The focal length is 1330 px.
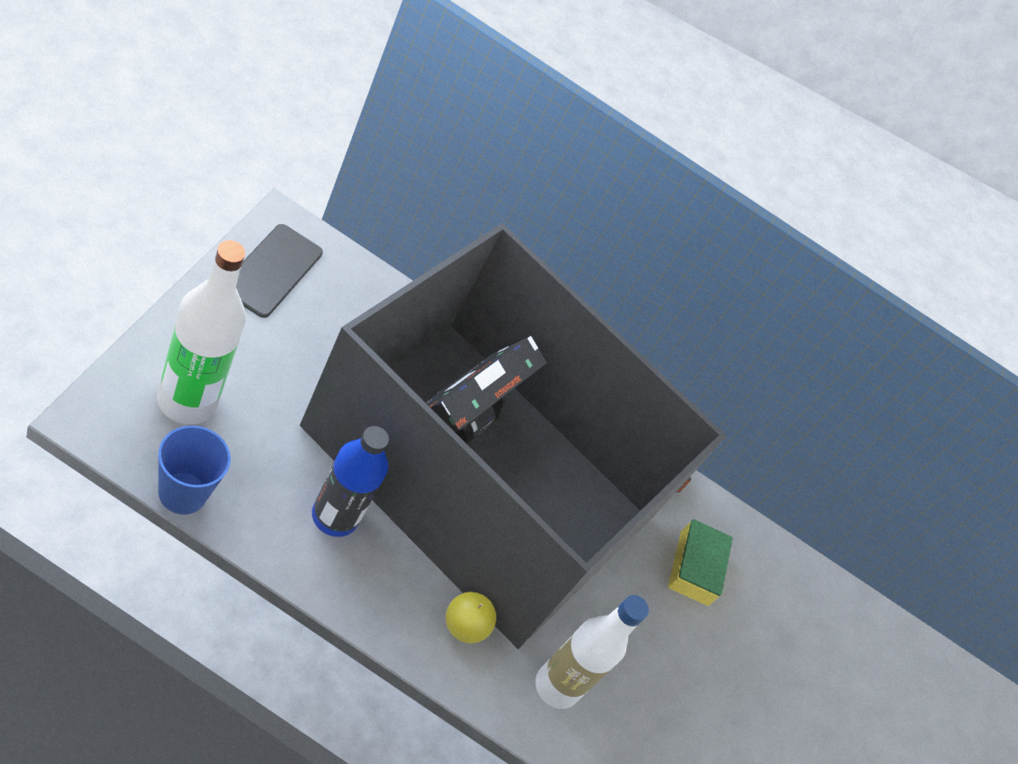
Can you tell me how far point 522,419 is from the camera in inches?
72.64

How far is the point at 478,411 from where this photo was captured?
65.14 inches

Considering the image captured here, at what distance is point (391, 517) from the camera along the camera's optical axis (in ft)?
5.521

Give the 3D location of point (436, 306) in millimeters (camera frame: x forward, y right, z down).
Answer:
(1759, -96, -100)

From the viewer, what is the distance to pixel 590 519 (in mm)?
1790

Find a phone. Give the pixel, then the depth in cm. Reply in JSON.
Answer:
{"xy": [275, 269], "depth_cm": 183.2}

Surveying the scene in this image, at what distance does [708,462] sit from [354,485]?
94.3cm

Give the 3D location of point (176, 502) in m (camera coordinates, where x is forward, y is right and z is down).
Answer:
(1.557, -0.389, 0.141)

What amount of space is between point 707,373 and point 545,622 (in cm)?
67.7

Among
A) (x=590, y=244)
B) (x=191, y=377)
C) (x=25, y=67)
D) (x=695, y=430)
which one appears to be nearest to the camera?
(x=191, y=377)

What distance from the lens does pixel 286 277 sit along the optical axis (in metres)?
1.832

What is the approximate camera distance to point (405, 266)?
235.3cm

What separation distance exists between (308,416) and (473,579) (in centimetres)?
29.6

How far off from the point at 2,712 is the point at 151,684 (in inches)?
14.84

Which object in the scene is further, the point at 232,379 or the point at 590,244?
the point at 590,244

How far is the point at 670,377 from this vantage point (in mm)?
2235

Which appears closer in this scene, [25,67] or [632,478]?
[632,478]

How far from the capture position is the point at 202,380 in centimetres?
158.3
